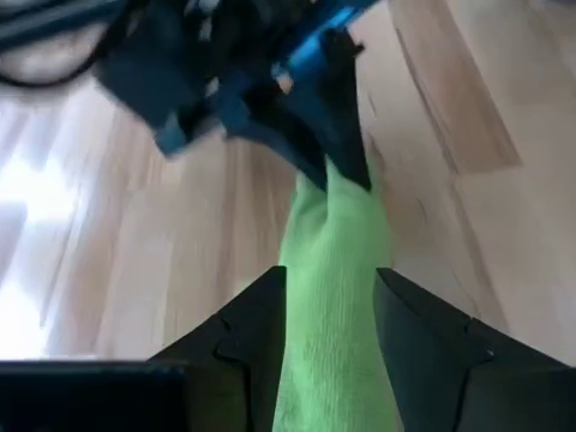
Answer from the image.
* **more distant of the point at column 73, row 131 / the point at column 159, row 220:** The point at column 73, row 131
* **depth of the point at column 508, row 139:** 8.4in
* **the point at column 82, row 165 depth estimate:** 12.1in
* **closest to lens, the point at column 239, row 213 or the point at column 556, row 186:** The point at column 556, row 186
